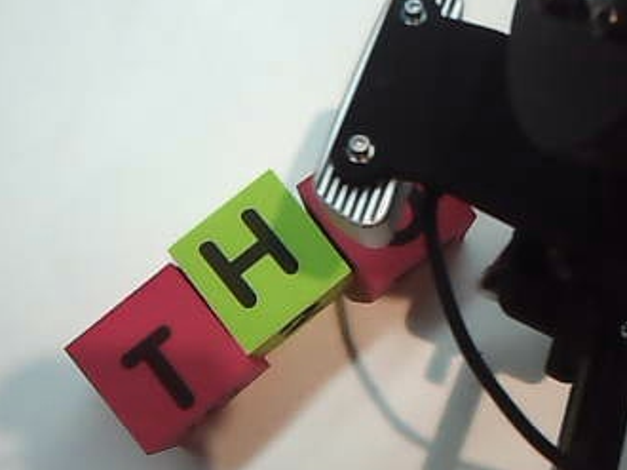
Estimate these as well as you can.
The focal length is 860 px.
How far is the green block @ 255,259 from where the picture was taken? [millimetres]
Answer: 329 millimetres
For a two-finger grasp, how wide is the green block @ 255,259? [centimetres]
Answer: 5.0 centimetres
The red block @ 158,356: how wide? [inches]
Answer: 1.9 inches
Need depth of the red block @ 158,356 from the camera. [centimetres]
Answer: 32.2 centimetres
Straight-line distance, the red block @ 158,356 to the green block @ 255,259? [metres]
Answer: 0.051 metres
